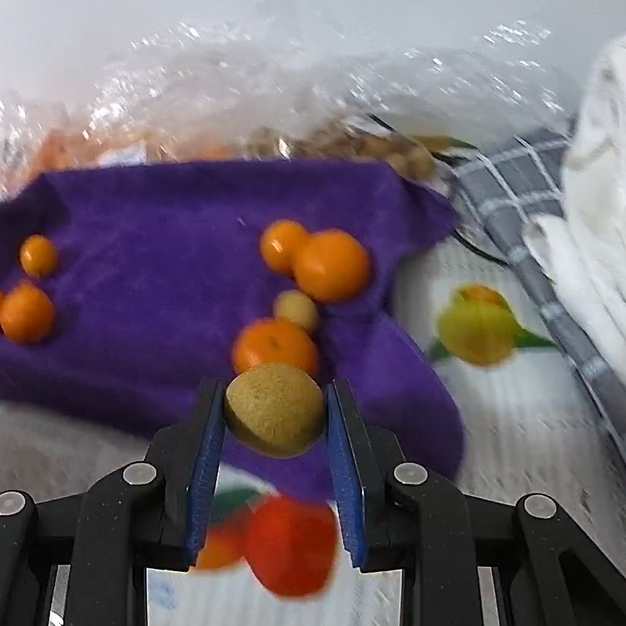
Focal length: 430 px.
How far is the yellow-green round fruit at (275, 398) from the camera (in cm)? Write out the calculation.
Real size ~ 2.5 cm
Edges: (275, 362), (275, 457)
Size in pixels = 457 - 362 = 95 px
Distance = focal length * real size / size in pixels = 430 * 2.5 / 95 = 11.3 cm
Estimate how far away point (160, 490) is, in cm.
7.4
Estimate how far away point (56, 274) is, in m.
0.31
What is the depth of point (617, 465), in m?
0.15
